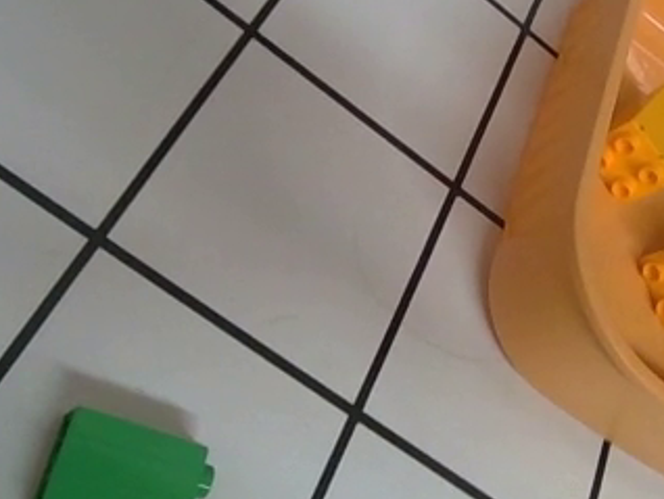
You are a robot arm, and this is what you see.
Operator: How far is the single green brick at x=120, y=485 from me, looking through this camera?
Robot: Somewhere near 22.0 cm.
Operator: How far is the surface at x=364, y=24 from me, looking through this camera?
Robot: Somewhere near 32.7 cm.
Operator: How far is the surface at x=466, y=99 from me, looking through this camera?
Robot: Somewhere near 34.1 cm.
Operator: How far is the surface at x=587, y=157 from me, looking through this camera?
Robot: Somewhere near 26.6 cm.
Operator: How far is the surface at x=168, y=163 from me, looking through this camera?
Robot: Somewhere near 26.9 cm.
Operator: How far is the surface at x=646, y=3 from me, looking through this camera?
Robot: Somewhere near 39.8 cm.
